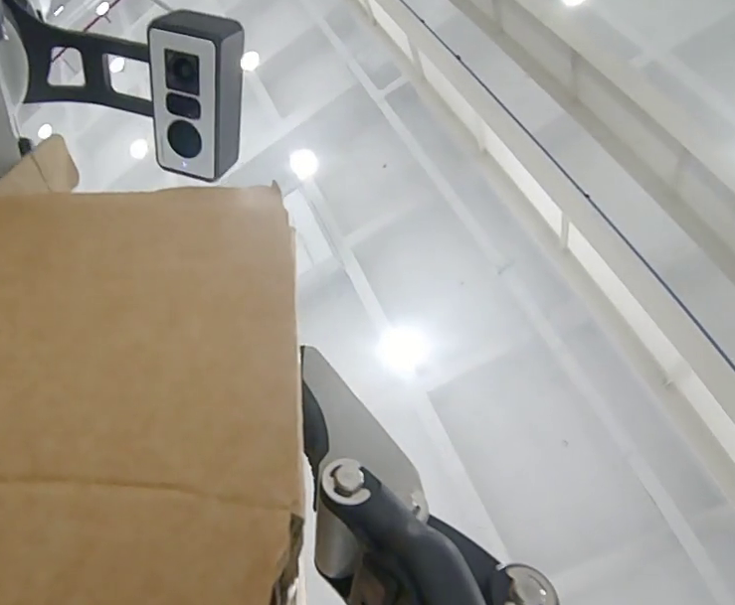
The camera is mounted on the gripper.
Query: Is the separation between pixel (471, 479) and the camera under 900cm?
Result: yes
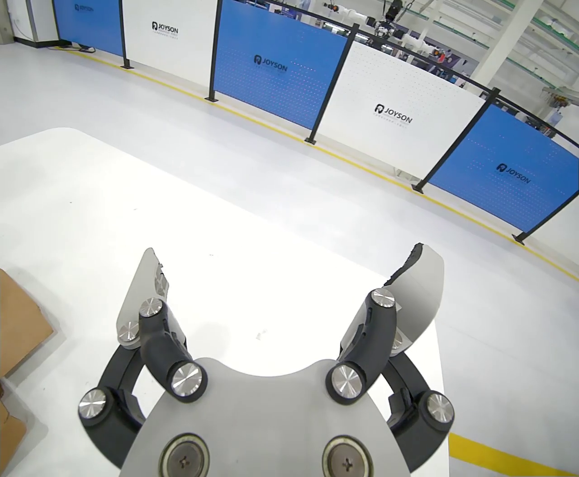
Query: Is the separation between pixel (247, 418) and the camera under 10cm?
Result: yes
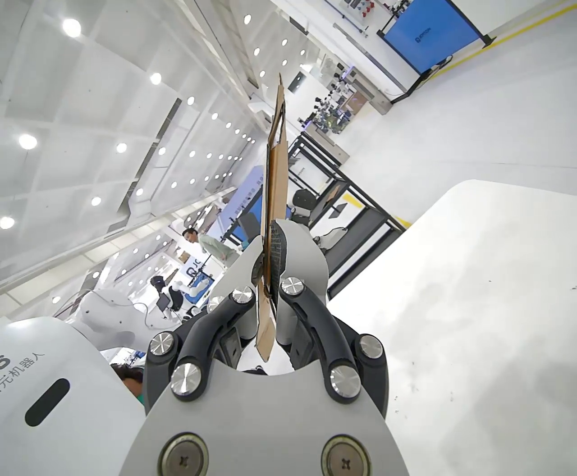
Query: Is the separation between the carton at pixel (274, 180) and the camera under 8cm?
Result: no
